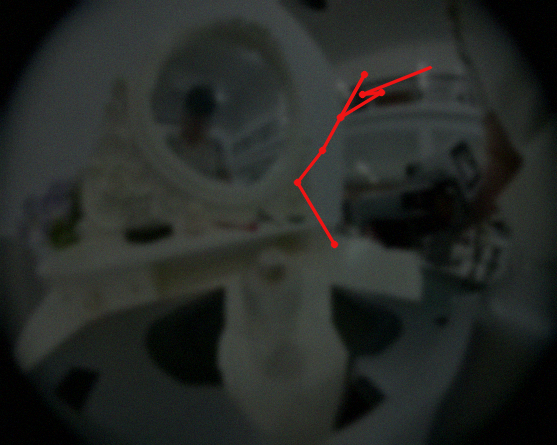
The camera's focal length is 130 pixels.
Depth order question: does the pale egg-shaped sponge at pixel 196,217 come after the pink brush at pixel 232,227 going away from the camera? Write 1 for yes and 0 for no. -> 0
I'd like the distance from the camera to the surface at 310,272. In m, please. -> 0.271 m
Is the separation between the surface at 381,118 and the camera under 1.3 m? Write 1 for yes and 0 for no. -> 0
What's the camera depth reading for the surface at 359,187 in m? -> 4.778 m
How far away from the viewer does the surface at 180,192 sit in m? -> 0.223 m
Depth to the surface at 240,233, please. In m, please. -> 0.235 m
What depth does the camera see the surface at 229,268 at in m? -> 0.267 m
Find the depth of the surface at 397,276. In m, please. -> 0.229 m
